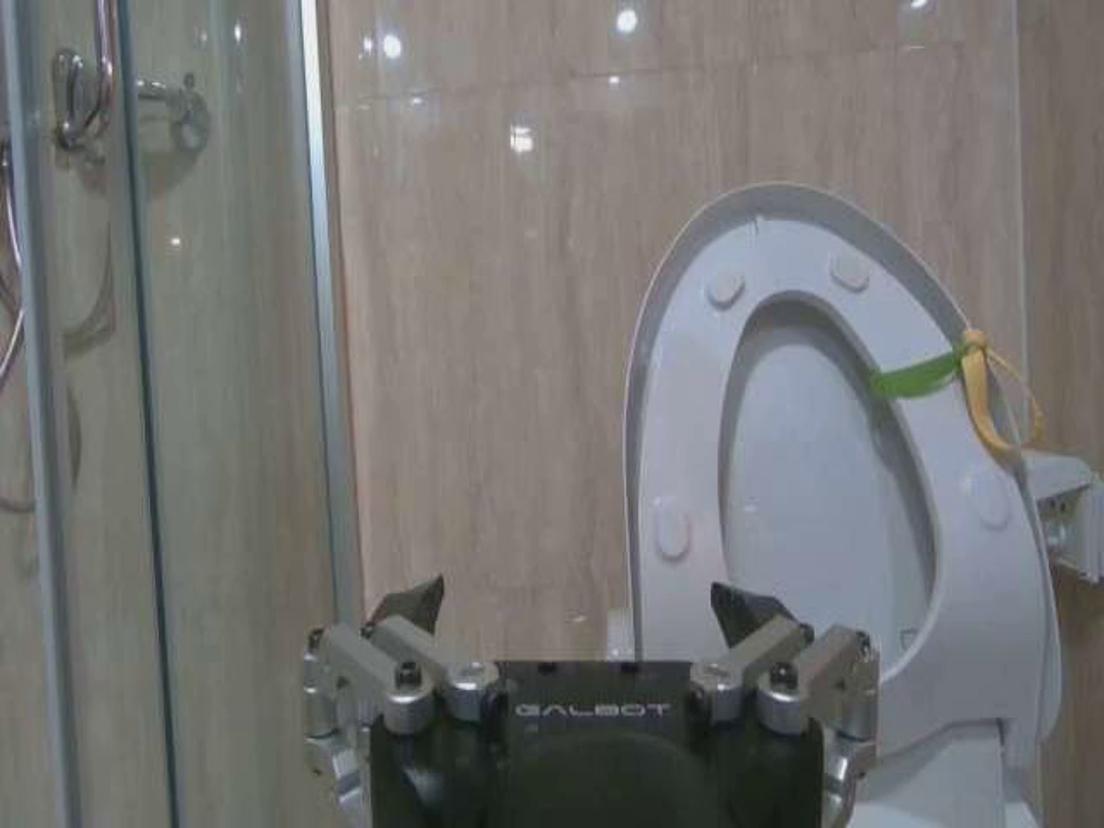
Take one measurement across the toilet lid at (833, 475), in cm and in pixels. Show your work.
Physical span ≈ 35.5 cm
Opposite edges: (626, 485), (1004, 468)
Span in pixels = √((1004 - 626)² + (485 - 468)²) = 378 px
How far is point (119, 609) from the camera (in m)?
0.499
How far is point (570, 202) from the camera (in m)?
0.870
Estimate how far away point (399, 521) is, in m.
0.849
